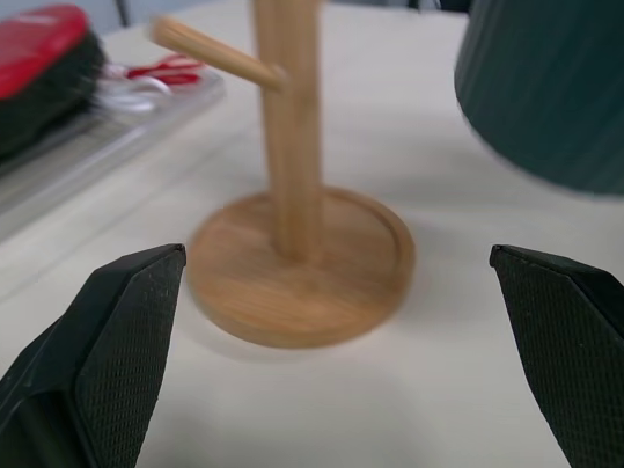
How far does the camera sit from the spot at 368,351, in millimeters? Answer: Somewhere near 218 millimeters.
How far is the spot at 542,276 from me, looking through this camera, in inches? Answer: Depth: 3.3 inches.
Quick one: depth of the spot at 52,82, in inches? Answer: Roughly 12.9 inches.
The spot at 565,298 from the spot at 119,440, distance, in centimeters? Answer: About 7.5 centimeters.
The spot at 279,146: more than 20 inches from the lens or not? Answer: No
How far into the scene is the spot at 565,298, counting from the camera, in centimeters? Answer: I'd say 7.7 centimeters.
